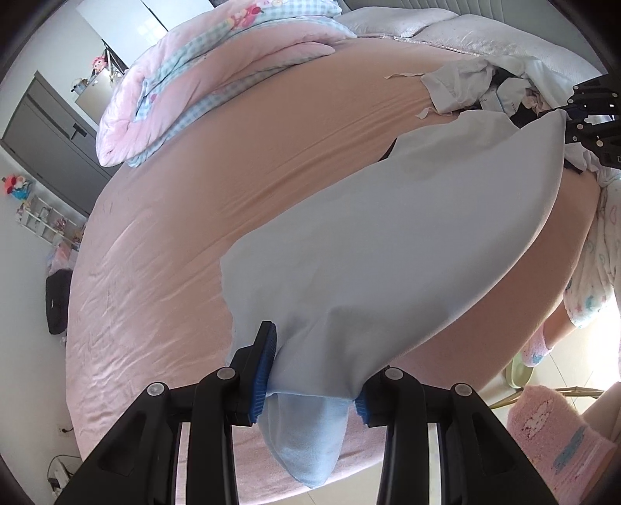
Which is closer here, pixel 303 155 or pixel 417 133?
pixel 417 133

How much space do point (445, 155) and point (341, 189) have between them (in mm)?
123

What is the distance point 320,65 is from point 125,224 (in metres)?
0.710

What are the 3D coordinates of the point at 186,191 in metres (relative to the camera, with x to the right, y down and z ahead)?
(-0.241, -0.149, 0.420)

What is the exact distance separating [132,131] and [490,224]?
0.868 m

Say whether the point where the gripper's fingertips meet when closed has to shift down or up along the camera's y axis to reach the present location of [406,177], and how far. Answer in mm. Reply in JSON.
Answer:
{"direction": "up", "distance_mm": 122}

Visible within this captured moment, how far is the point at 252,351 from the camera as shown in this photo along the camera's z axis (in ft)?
0.291

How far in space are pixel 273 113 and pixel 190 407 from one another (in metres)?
0.531

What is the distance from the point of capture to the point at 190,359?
0.243 m

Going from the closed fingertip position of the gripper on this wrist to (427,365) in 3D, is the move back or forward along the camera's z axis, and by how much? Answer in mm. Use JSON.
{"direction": "forward", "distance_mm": 28}

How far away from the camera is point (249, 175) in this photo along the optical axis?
0.353 meters

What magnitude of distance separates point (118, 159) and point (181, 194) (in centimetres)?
39.5

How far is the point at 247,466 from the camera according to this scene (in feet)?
0.546

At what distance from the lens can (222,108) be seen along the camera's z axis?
599mm

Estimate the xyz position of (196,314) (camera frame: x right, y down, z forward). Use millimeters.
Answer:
(-137, 60, 269)

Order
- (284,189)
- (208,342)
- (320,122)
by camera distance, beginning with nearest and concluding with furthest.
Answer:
1. (208,342)
2. (284,189)
3. (320,122)

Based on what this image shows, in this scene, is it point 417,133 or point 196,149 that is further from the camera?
point 196,149

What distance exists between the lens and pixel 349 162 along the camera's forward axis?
11.13 inches

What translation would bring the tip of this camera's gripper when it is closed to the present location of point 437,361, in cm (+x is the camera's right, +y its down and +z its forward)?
(10.3, 4.0, 2.6)

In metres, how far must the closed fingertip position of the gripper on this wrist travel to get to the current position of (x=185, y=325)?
0.210

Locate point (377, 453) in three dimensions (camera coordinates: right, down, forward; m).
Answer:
(0.056, 0.149, 0.141)

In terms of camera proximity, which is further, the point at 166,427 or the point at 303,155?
the point at 303,155

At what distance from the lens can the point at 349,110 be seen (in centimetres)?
34.4

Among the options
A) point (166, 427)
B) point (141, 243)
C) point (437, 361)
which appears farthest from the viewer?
point (141, 243)

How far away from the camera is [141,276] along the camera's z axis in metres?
0.360

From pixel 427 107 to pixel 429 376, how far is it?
1.181ft

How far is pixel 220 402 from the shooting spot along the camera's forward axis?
0.202ft
